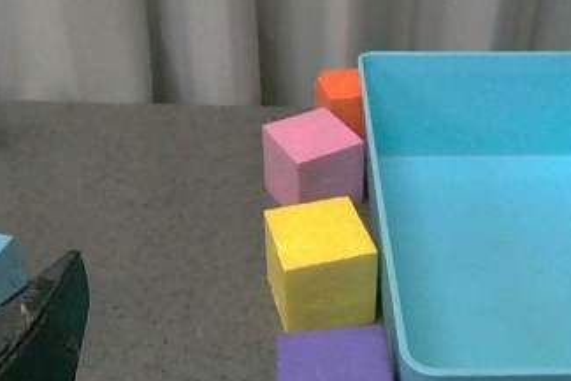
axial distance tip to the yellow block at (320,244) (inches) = 10.2
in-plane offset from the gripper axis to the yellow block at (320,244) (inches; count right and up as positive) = 0.1, -8.6
